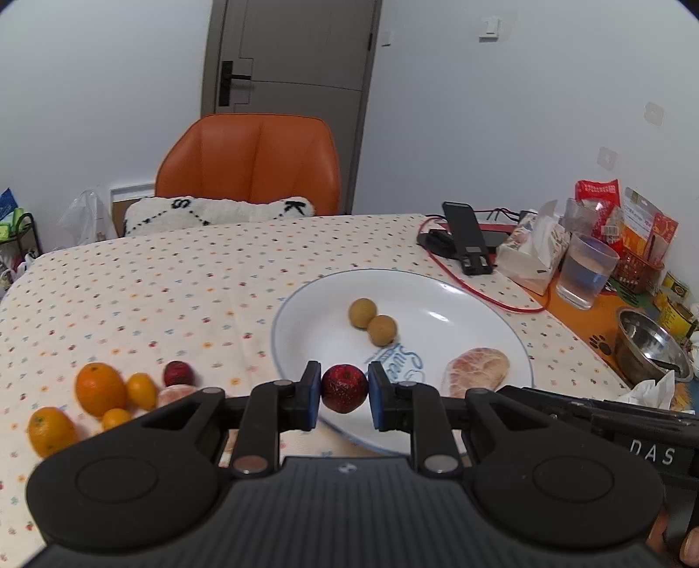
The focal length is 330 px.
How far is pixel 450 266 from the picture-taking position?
446 millimetres

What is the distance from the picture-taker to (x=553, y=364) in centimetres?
28.7

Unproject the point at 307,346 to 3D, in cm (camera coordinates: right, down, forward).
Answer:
(-3.1, 4.3, 25.4)

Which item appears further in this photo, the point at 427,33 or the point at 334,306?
the point at 427,33

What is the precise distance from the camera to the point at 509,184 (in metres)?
0.94

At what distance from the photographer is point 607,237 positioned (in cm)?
51.5

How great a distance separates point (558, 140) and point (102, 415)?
1.10m

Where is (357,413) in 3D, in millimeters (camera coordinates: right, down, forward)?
(7, 86, 218)

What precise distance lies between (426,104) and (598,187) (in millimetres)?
936

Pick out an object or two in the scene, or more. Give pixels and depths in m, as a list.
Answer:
- grey door [293,53]: 1.305 m
- red fruit [344,388]: 0.133 m
- oranges [99,388]: 0.165 m
- orange chair [249,162]: 0.760 m
- plate [437,297]: 0.315 m

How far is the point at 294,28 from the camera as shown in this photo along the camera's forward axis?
122.2 centimetres

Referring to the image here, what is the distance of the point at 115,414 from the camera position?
0.524 feet

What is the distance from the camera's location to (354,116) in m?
1.64

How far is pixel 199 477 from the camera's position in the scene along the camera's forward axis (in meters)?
0.05

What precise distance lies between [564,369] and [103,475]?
0.37 meters

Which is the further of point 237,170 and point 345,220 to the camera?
point 237,170

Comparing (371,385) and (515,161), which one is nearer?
(371,385)

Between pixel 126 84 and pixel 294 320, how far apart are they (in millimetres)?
1624
